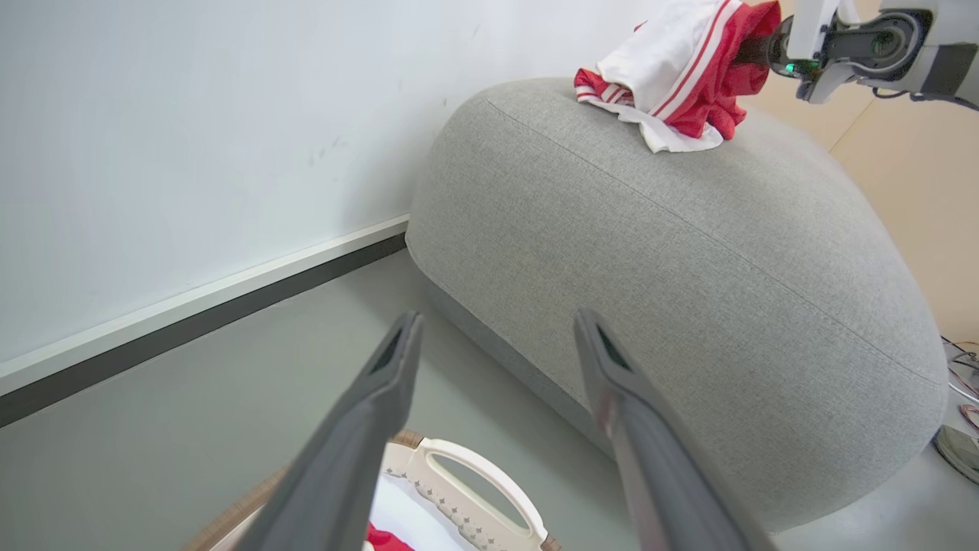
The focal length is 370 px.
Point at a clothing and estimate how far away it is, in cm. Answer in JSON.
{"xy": [668, 81], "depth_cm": 33.7}
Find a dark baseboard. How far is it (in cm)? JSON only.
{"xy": [89, 372], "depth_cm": 35.6}
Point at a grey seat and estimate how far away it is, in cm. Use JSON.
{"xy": [722, 246], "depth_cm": 31.1}
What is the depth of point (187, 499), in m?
0.33
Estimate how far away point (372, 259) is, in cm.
62.8
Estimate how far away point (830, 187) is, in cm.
41.4
